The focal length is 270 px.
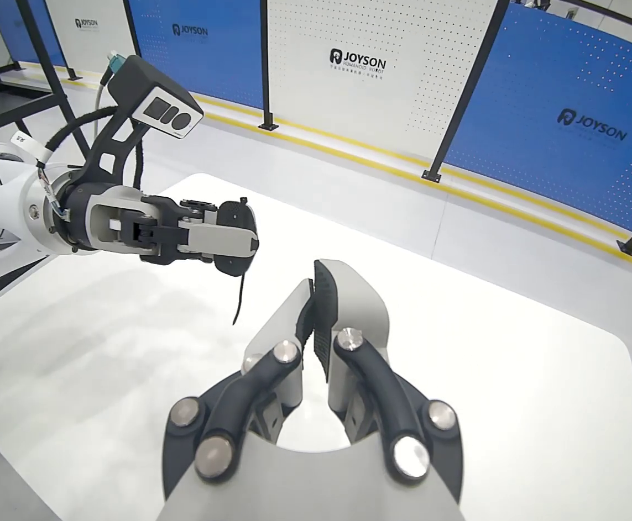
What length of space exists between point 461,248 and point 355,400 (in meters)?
1.77

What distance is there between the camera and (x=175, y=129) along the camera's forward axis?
0.768 ft

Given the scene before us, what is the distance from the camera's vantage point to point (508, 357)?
0.41 m

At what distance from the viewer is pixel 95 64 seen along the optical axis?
2.57 m

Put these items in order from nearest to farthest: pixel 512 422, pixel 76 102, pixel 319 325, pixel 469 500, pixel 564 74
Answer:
pixel 319 325 < pixel 469 500 < pixel 512 422 < pixel 564 74 < pixel 76 102

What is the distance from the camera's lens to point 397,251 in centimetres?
54.7

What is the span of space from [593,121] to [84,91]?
4.27 metres

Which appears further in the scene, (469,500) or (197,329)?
(197,329)

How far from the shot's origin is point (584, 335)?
0.45 m

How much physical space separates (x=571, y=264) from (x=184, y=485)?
2.30 m

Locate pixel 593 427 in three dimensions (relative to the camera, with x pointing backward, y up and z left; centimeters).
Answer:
(-34.1, -23.8, -39.5)

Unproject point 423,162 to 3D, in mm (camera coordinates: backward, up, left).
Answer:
(-2020, 727, -800)

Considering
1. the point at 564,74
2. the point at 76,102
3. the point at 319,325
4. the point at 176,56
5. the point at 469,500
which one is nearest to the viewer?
the point at 319,325

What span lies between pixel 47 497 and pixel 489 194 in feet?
8.07

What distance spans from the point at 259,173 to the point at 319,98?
0.70 metres

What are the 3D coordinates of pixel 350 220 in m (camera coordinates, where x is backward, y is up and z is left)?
(-1.703, 0.227, -0.202)

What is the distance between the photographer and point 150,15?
6.566ft

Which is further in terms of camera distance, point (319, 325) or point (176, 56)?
point (176, 56)

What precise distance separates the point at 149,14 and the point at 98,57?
0.98 meters

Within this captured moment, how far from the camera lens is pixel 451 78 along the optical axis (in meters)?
1.54

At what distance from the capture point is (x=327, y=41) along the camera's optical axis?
164.8 centimetres

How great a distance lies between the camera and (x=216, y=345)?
378 mm

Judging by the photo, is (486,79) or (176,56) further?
(176,56)
